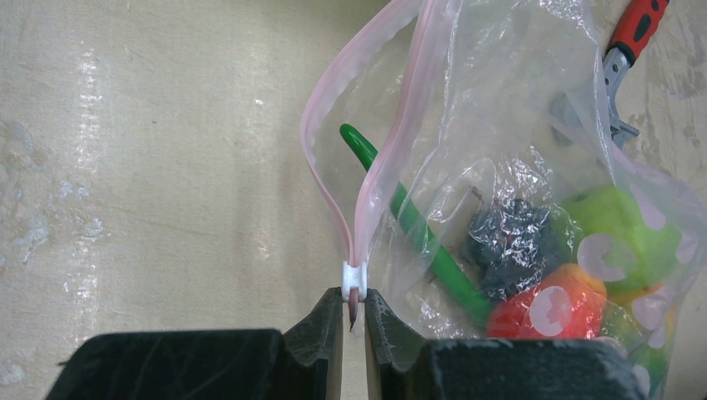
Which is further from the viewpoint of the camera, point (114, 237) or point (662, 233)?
point (662, 233)

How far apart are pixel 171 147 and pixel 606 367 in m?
0.227

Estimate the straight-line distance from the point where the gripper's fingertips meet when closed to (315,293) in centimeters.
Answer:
8.9

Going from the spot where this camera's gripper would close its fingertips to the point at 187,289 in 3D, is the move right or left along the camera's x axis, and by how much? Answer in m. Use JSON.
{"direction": "left", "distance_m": 0.096}

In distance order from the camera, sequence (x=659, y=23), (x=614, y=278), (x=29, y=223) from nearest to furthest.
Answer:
(x=29, y=223) < (x=614, y=278) < (x=659, y=23)

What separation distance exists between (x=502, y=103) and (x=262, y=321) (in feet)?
0.774

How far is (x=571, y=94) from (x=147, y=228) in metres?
0.337

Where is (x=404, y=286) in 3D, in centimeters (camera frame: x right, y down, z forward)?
(3.0, 5.5, 24.4)

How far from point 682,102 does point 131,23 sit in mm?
513

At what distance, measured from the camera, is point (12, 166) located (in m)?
0.183

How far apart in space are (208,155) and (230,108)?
0.107 feet

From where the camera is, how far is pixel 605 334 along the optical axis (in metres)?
0.204

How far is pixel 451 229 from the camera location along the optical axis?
0.817 feet

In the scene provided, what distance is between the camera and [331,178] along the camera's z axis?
24.0 cm

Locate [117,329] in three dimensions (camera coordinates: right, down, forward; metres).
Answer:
(-0.129, 0.067, 0.191)

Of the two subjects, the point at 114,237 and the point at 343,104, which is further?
the point at 343,104

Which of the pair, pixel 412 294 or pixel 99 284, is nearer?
pixel 99 284

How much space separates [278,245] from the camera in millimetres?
224

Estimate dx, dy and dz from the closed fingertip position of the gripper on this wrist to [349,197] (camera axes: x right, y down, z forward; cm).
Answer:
(-0.5, -4.0, 9.7)

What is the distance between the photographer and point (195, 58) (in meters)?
0.220

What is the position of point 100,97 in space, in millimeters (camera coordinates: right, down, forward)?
(-145, -60, 200)

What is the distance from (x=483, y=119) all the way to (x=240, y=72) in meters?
0.177

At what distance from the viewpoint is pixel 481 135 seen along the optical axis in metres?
0.272

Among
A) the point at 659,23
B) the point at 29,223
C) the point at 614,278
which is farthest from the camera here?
the point at 659,23

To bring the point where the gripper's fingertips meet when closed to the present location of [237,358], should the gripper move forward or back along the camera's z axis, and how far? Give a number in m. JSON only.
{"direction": "back", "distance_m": 0.113}

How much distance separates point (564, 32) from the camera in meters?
0.326

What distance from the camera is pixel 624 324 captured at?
211 mm
